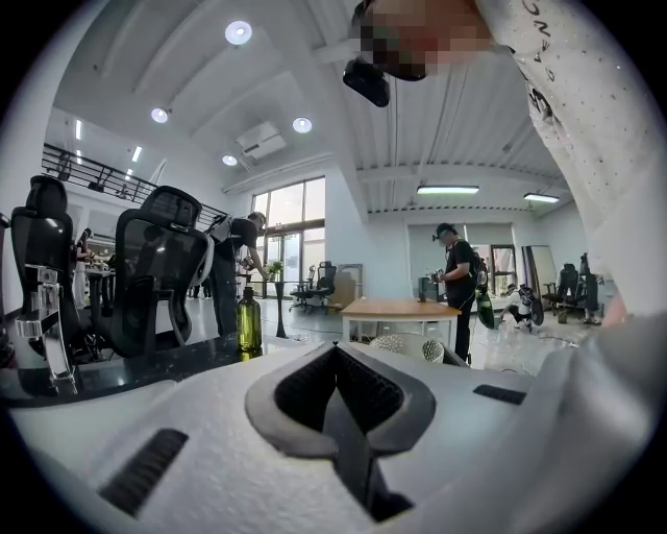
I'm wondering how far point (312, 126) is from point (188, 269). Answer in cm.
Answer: about 497 cm
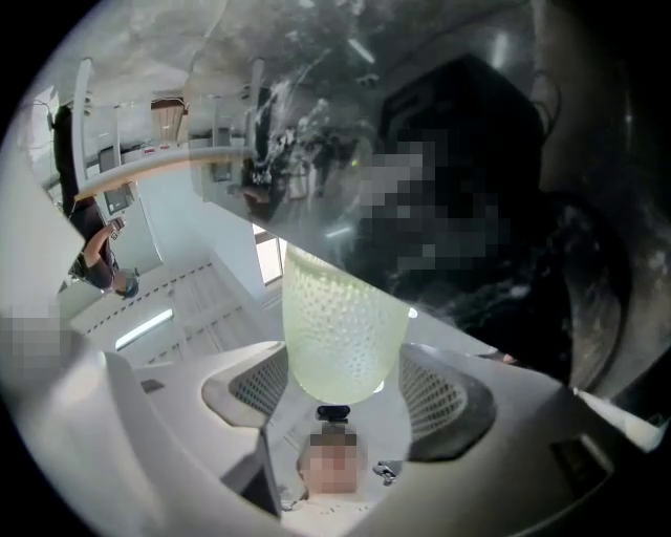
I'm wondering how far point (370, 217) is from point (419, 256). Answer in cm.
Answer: about 3 cm
